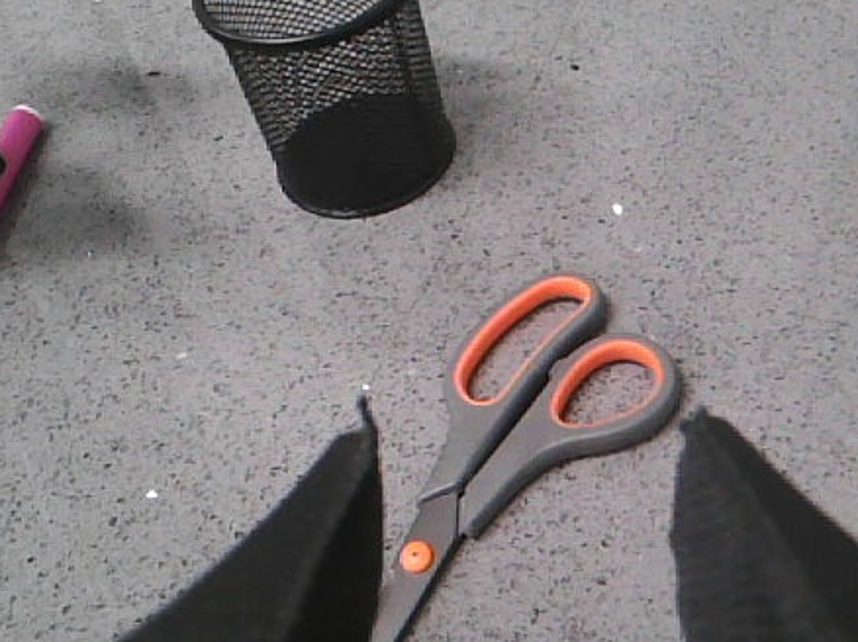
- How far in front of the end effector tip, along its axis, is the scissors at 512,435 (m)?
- approx. 0.183 metres
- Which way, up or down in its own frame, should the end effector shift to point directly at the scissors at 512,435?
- down
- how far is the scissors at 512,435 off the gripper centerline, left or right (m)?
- left 0.005 metres
